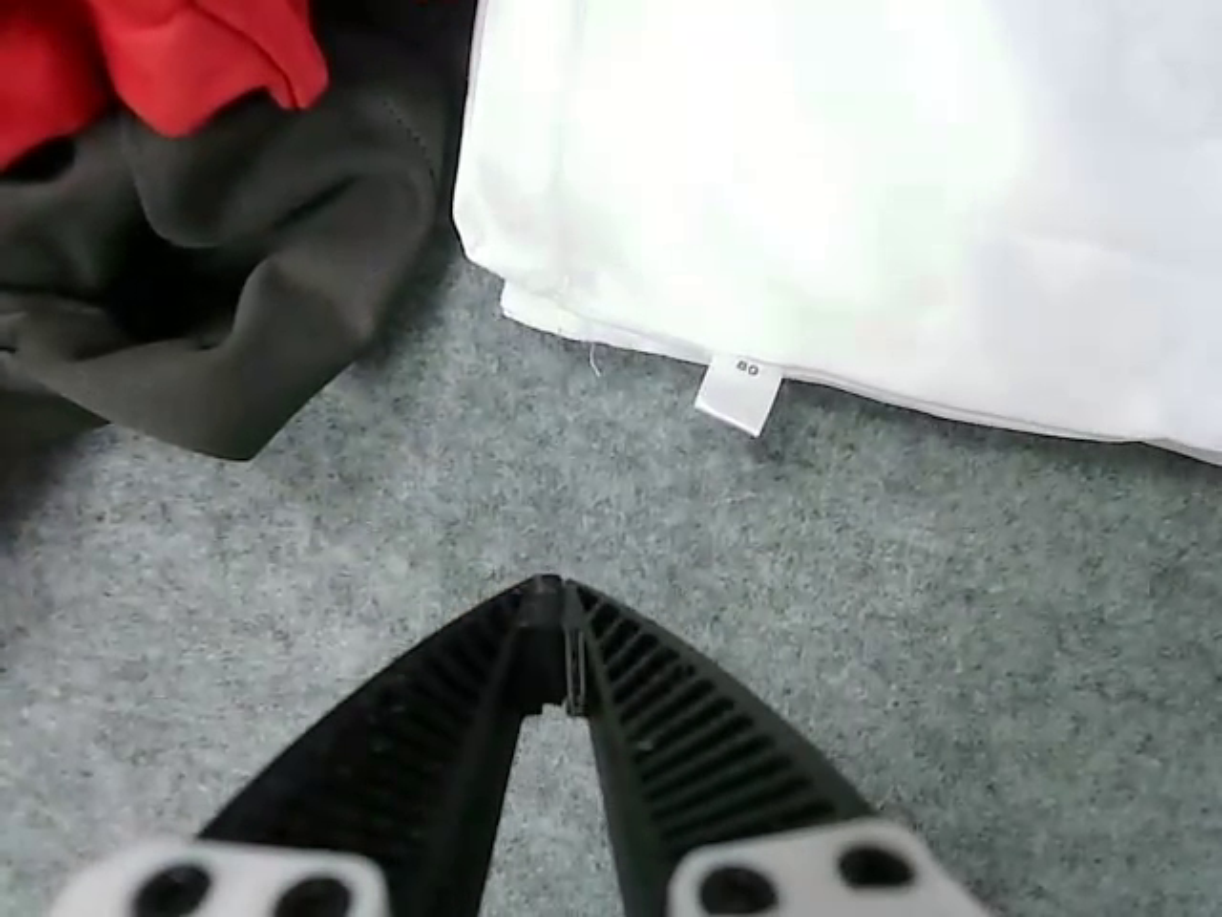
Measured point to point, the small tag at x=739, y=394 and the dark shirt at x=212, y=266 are 11.1cm apart.
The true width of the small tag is 1.6cm.
